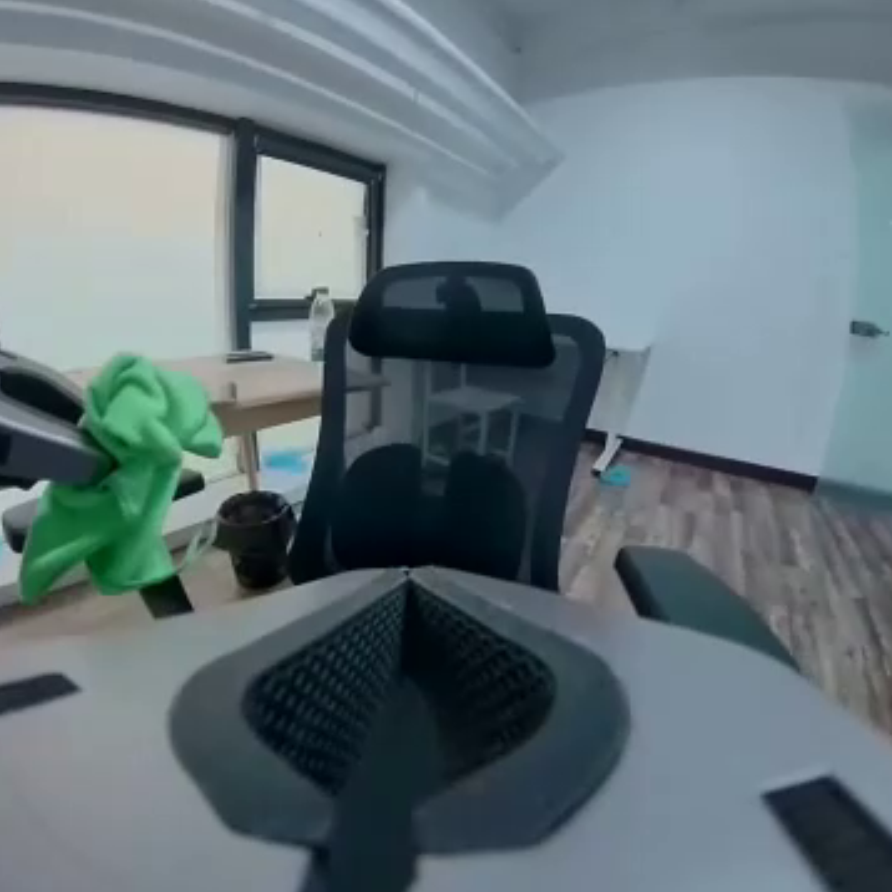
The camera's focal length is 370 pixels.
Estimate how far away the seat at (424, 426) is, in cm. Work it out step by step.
True span ≈ 43.8 cm
Opposite edges: (322, 410), (576, 451)
Apparent span = sqrt((576 - 322)^2 + (451 - 410)^2) = 257 px
Distance = focal length * true span / apparent span = 370 * 43.8 / 257 = 63.1 cm
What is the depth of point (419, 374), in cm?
65.3
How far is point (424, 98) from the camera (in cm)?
173.3
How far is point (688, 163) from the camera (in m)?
1.810
